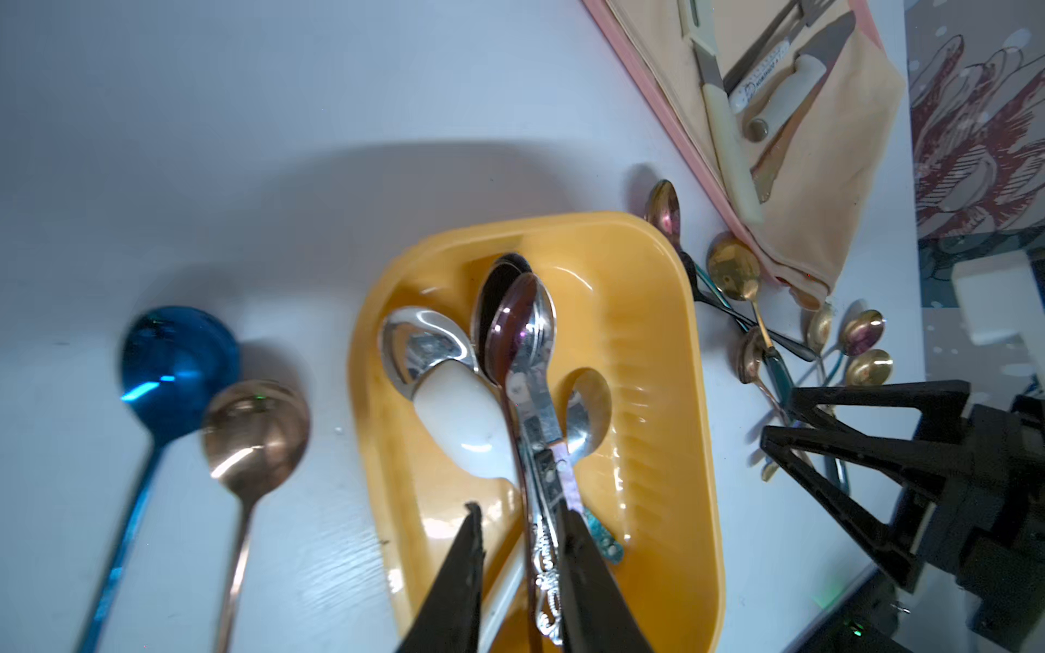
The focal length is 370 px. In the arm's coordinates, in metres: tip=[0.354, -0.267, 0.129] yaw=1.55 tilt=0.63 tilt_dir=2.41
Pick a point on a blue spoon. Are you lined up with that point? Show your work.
Blue spoon: pixel (179, 363)
Going straight down, the gripper lands at: (438, 429)
Offset right in the image ≈ -0.098 m
Offset up in the image ≈ 0.036 m
Image right, in the arm's axes = (cos(yaw), sin(yaw)) = (cos(1.55), sin(1.55)) = (0.021, 1.000)
Image up, in the arm's axes = (-sin(yaw), cos(yaw)) = (-1.000, 0.021)
Move = offset right · image right + offset up · image up = -0.098 · (0.021, 1.000) + 0.036 · (-1.000, 0.021) = (-0.038, -0.097) m
New position = tip + move = (0.354, -0.267) + (-0.038, -0.097) = (0.316, -0.364) m
Distance to move = √((-0.038)² + (-0.097)²) = 0.104 m
Lined up (within 0.02 m)? 0.104 ≥ 0.02, so no
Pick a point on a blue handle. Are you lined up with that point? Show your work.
Blue handle: pixel (132, 520)
Going straight down, the gripper lands at: (438, 429)
Offset right in the image ≈ -0.120 m
Offset up in the image ≈ -0.027 m
Image right, in the arm's axes = (cos(yaw), sin(yaw)) = (cos(1.55), sin(1.55)) = (0.021, 1.000)
Image up, in the arm's axes = (-sin(yaw), cos(yaw)) = (-1.000, 0.021)
Move = offset right · image right + offset up · image up = -0.120 · (0.021, 1.000) + (-0.027) · (-1.000, 0.021) = (0.024, -0.121) m
New position = tip + move = (0.354, -0.267) + (0.024, -0.121) = (0.378, -0.388) m
Distance to move = √(0.024² + (-0.121)²) = 0.123 m
Lined up (within 0.02 m)? 0.123 ≥ 0.02, so no
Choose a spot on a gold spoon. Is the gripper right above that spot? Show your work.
Gold spoon: pixel (735, 268)
Going straight down, the gripper lands at: (438, 429)
Offset right in the image ≈ 0.232 m
Offset up in the image ≈ 0.087 m
Image right, in the arm's axes = (cos(yaw), sin(yaw)) = (cos(1.55), sin(1.55)) = (0.021, 1.000)
Image up, in the arm's axes = (-sin(yaw), cos(yaw)) = (-1.000, 0.021)
Move = offset right · image right + offset up · image up = 0.232 · (0.021, 1.000) + 0.087 · (-1.000, 0.021) = (-0.082, 0.234) m
New position = tip + move = (0.354, -0.267) + (-0.082, 0.234) = (0.272, -0.033) m
Distance to move = √((-0.082)² + 0.234²) = 0.248 m
Lined up (within 0.02 m)? 0.248 ≥ 0.02, so no
